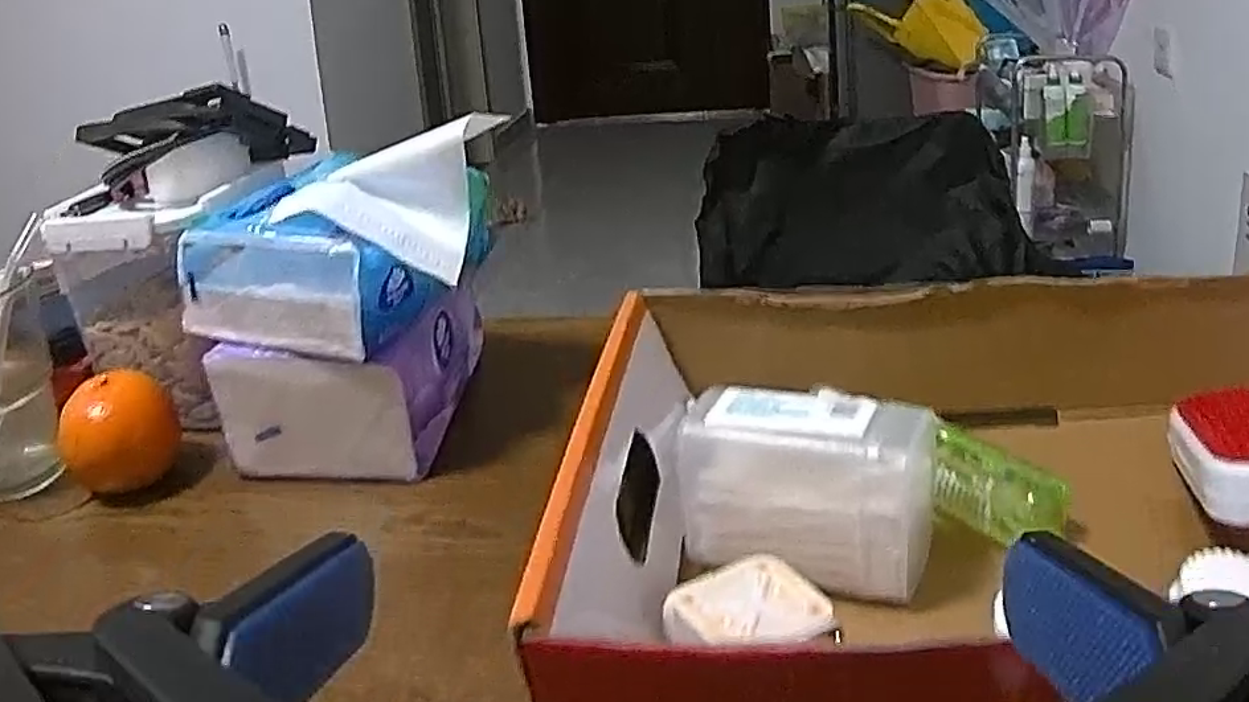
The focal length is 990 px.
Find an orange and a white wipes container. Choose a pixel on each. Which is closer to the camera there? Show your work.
Orange: at (118, 432), depth: about 40.8 cm
White wipes container: at (810, 480), depth: about 31.9 cm
Comparison: 31.9 < 40.8
Answer: white wipes container
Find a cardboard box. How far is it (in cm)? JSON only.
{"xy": [1075, 373], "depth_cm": 43.1}
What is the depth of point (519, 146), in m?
4.354
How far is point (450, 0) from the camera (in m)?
3.772
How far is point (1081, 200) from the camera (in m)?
1.964
